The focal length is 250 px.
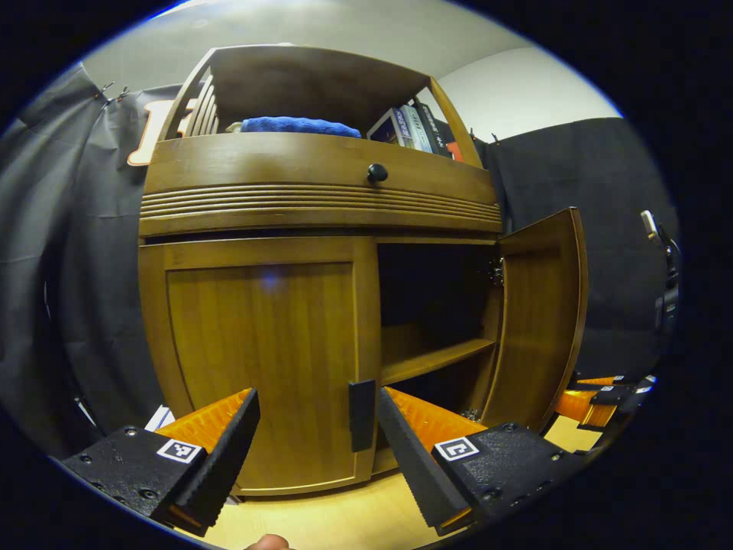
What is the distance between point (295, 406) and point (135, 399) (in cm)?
58.5

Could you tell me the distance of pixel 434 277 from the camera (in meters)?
0.585

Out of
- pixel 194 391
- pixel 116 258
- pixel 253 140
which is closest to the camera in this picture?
pixel 194 391

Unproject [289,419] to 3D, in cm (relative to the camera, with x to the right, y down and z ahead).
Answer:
(-8.7, 20.8, 24.5)

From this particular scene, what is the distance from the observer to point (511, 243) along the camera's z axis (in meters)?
0.367

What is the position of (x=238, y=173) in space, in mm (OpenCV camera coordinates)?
(-134, -130, 219)

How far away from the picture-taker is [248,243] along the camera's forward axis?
224 mm

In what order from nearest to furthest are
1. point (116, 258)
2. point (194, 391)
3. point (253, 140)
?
1. point (194, 391)
2. point (253, 140)
3. point (116, 258)

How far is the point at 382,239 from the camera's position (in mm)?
291

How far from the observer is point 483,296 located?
446 millimetres

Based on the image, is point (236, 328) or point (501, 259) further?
point (501, 259)

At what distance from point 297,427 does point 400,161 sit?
42.8 centimetres

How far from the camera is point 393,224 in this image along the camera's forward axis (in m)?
0.289

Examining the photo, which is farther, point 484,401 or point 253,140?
point 484,401

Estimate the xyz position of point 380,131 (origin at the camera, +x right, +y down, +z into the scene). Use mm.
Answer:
(59, -437, 555)

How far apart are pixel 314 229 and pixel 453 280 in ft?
1.236

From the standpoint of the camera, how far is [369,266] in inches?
11.17

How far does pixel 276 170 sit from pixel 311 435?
38.4 cm

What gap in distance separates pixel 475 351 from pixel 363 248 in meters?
0.300

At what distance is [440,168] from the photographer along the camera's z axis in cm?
33.6

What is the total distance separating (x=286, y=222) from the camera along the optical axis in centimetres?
23.9

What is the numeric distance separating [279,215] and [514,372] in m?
0.493

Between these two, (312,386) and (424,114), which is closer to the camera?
(312,386)
